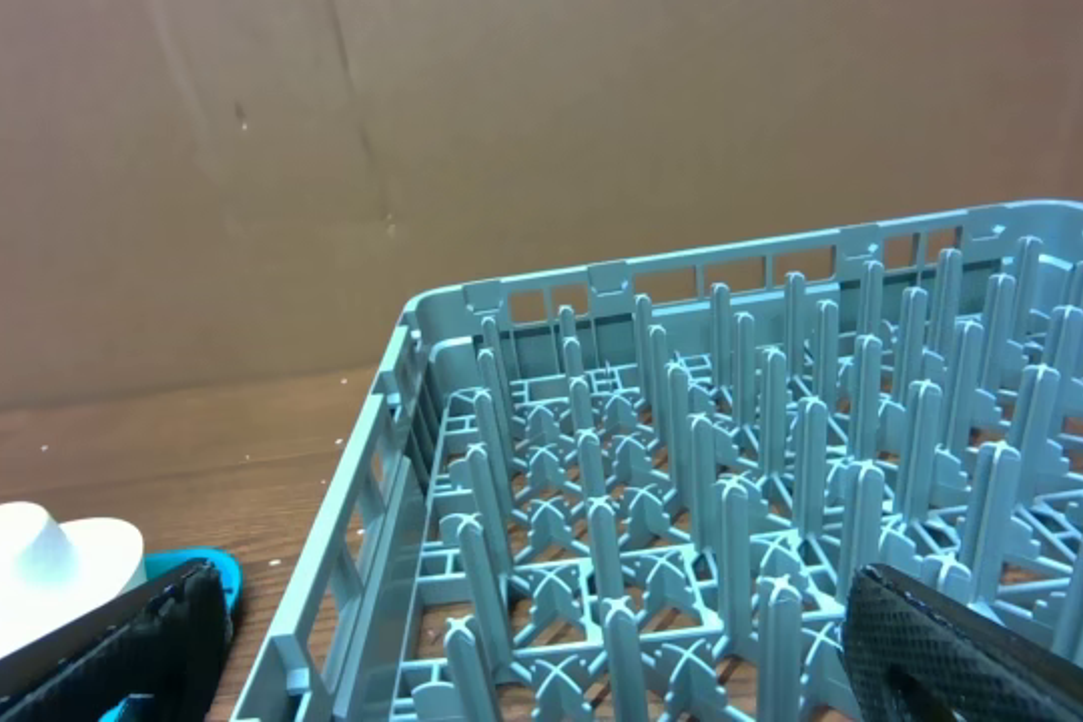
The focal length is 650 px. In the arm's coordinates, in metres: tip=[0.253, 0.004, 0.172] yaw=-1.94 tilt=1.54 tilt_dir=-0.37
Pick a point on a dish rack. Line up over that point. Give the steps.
Dish rack: pixel (644, 454)
Where the gripper would land: below the image
Error right in the image ≈ 0.044 m
Error up in the image ≈ 0.267 m
Image right, in the arm's axes = (cos(yaw), sin(yaw)) = (cos(-1.94), sin(-1.94)) = (-0.361, -0.933)
Image up, in the arm's axes = (-sin(yaw), cos(yaw)) = (0.933, -0.361)
Move = error right · image right + error up · image up = 0.044 · (-0.361, -0.933) + 0.267 · (0.933, -0.361) = (0.233, -0.137) m
Goal = tip + move = (0.253, 0.004) + (0.233, -0.137) = (0.486, -0.133) m
Distance to move = √(0.233² + (-0.137)²) = 0.270 m
Lined up to begin with (within 0.02 m)? 0.270 ≥ 0.02, so no
